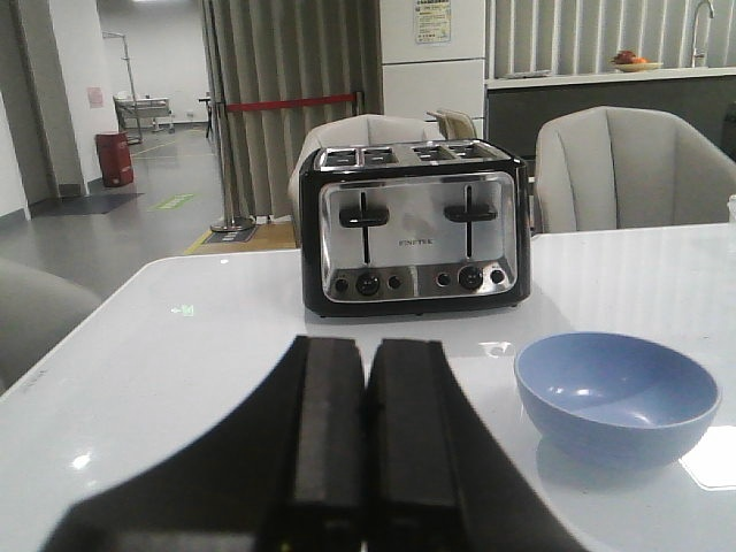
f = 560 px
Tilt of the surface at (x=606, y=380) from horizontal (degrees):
57 deg
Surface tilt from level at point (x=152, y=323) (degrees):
0 deg
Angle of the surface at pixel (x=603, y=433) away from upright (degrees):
10 deg
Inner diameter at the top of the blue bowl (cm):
13 cm
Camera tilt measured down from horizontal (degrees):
20 deg
